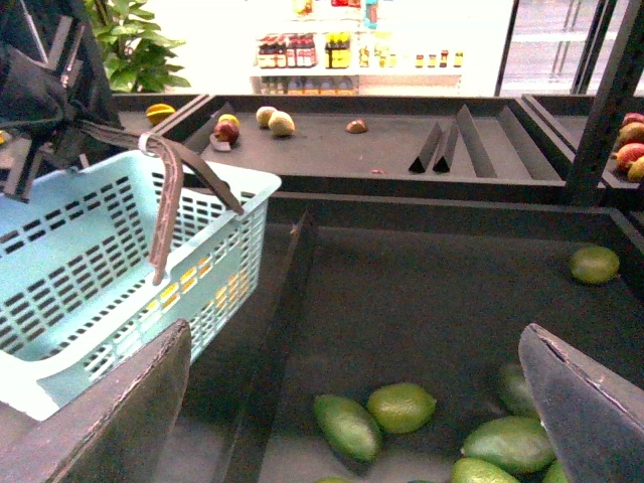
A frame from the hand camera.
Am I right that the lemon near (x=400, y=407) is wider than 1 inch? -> Yes.
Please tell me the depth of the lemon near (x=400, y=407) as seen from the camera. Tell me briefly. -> It's 18.8 inches away.
